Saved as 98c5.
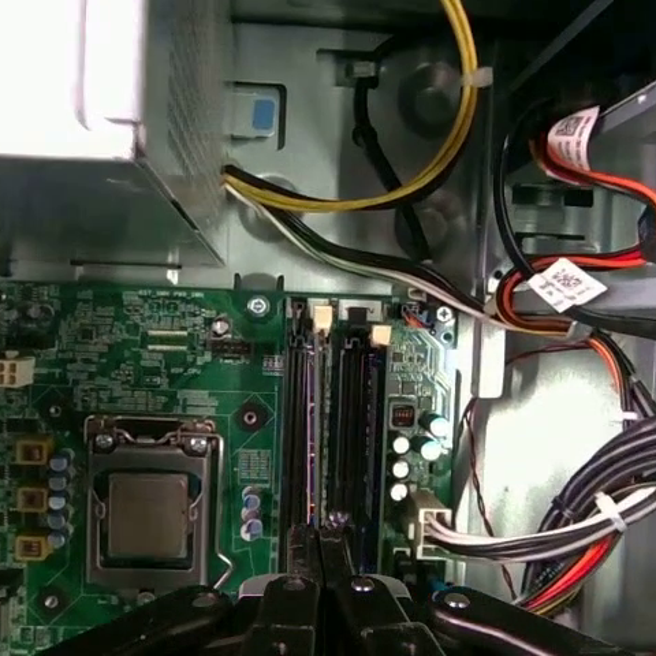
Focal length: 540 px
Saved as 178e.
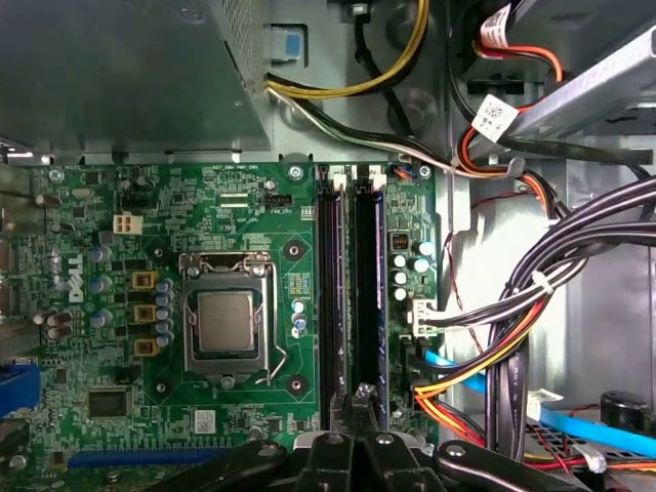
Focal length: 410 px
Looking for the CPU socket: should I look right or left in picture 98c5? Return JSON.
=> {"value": "left"}
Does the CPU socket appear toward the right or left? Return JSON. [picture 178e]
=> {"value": "left"}
